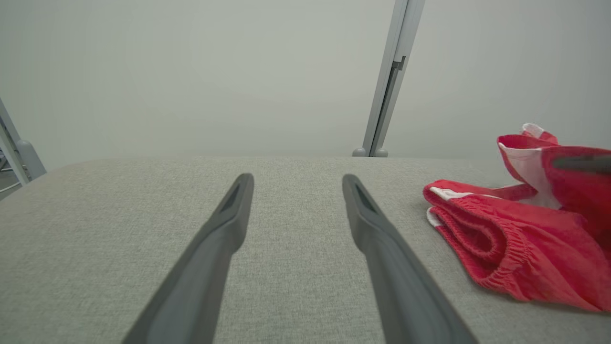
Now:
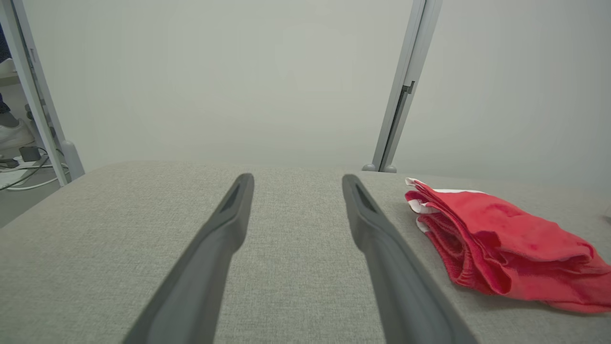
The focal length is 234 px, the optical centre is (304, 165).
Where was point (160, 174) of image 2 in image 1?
[120, 175]
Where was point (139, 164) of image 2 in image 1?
[96, 164]
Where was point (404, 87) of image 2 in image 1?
[394, 63]
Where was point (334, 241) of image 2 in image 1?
[331, 246]
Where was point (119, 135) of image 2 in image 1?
[80, 130]
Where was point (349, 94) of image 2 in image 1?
[335, 72]
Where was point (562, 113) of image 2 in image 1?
[555, 86]
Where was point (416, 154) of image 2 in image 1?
[408, 134]
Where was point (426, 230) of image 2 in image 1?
[437, 224]
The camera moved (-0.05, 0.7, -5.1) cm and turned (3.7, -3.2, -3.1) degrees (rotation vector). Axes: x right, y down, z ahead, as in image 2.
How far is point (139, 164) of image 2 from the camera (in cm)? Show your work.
Same point in image 1: (96, 164)
Lens distortion: too large to triangulate
Depth by eye ~ 42.0 cm
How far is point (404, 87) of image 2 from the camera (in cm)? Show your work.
Same point in image 1: (394, 63)
Lens distortion: small
With the camera's turn undone = (394, 63) rotated by (-3.7, 3.2, 3.1) degrees = (412, 84)
Parallax in x = 412 - 404 = 8 px, too small to triangulate
Depth by eye ~ 65.3 cm
